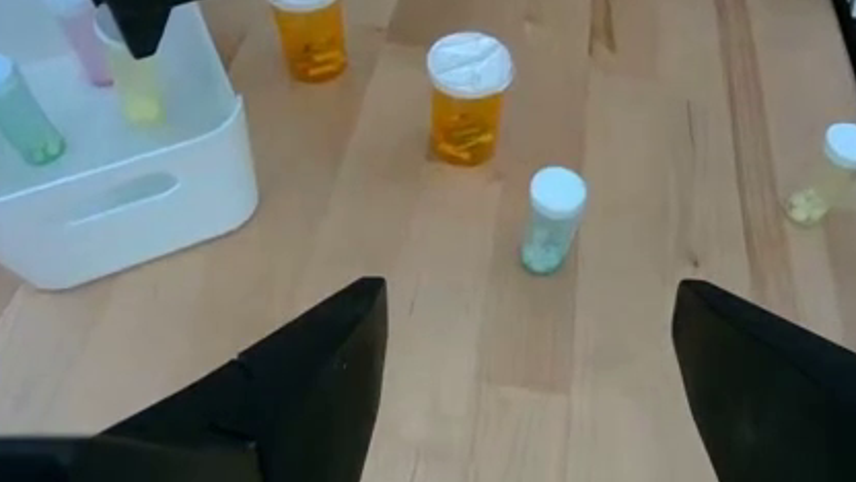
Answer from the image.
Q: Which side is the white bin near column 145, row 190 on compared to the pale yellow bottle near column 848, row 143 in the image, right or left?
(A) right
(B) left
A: B
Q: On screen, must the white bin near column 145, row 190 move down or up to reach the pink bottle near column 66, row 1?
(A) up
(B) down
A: A
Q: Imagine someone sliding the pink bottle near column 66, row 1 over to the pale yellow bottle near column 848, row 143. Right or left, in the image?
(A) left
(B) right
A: B
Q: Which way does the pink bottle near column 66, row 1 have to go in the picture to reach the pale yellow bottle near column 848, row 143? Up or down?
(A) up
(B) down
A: B
